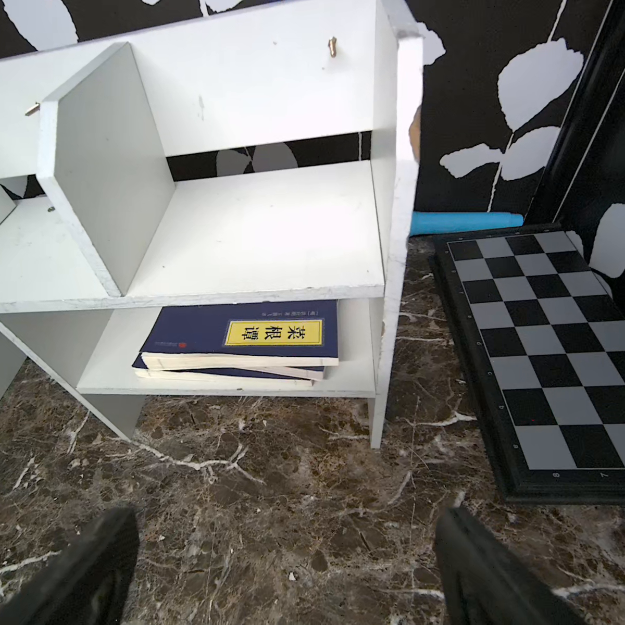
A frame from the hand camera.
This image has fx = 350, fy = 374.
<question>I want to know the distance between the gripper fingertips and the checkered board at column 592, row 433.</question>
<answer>0.393 metres</answer>
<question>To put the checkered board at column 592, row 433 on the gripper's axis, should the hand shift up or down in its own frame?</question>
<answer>down</answer>
